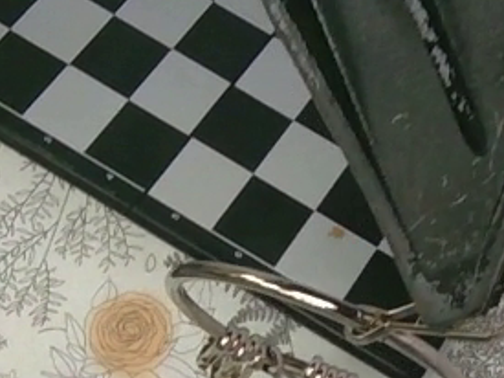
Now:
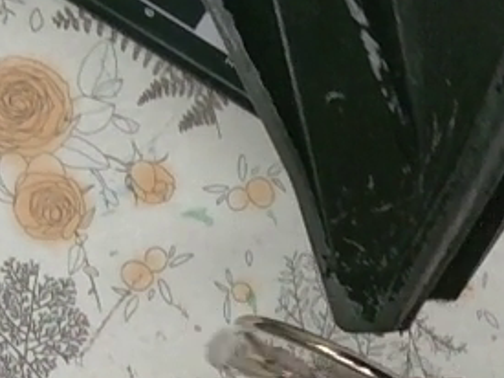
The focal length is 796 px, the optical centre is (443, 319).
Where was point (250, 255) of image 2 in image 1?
out of view
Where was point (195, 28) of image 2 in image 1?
[275, 265]
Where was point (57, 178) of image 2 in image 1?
out of view
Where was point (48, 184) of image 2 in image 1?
out of view
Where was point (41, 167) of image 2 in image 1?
out of view
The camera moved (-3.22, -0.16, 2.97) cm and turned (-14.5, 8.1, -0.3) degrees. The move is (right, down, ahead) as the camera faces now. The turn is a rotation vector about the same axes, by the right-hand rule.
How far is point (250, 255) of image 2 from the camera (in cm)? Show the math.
Same point in image 1: out of view, so can't triangulate
Depth by eye ≈ 33.5 cm
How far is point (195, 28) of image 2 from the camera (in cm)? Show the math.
Same point in image 1: (275, 265)
Lens distortion: small
Without the rotation = (275, 265) rotated by (14.5, -8.1, 0.3) degrees = (141, 46)
Parallax in x = 141 - 195 = -54 px
Pixels from centre = 141 - 443 = -302 px
Depth = (focal length × move right - pixels from centre × move ahead) / parallax = (796 × (-3.22) - (-302) × 2.97) / (-54) = (-2563.12 - (-896.94)) / (-54) = -1666.18 / (-54) = 30.9 cm
